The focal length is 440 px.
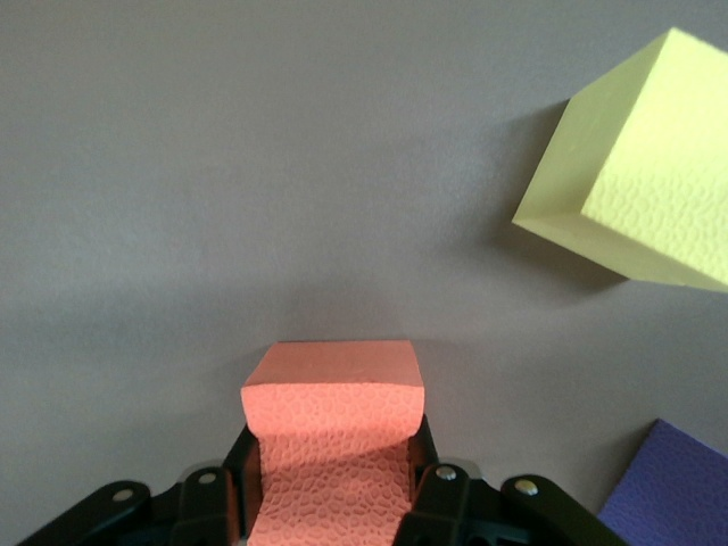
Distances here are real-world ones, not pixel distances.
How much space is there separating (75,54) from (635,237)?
232mm

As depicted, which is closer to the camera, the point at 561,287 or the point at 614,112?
the point at 614,112

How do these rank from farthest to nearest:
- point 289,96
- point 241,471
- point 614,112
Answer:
point 289,96
point 614,112
point 241,471

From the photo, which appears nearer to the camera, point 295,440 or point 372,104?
point 295,440

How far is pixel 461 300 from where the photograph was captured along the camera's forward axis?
196 millimetres

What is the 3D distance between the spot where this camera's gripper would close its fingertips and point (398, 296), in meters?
0.065

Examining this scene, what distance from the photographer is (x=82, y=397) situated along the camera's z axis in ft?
0.654

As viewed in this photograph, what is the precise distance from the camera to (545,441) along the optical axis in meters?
0.201

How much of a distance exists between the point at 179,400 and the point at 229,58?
15.4cm

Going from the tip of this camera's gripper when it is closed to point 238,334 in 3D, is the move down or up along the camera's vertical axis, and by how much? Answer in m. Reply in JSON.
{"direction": "up", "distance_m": 0.033}

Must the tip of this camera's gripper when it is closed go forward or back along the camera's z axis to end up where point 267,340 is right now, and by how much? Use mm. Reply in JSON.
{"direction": "forward", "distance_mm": 34}

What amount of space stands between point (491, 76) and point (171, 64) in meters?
0.140

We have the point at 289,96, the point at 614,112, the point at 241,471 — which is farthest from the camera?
the point at 289,96

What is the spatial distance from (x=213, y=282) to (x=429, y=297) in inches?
3.80

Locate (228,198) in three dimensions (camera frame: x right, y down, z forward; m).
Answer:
(-0.061, -0.034, 0.194)

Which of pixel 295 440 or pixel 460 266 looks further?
pixel 460 266

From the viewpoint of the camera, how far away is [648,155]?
0.131 metres

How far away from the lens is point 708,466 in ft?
0.553

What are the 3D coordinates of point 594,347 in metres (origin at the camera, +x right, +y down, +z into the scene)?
(0.103, 0.033, 0.198)

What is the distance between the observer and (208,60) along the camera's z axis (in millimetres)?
190

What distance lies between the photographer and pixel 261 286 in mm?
196

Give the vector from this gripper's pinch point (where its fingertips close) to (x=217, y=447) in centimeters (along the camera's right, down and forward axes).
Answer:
(-5.7, 1.9, 3.7)

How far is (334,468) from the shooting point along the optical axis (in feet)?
0.447

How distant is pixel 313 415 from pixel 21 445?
16.0cm

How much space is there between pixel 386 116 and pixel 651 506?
199 mm

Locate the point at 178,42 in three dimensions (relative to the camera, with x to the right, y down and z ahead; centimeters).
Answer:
(-8.2, -10.1, 19.0)

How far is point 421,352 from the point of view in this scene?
198 mm
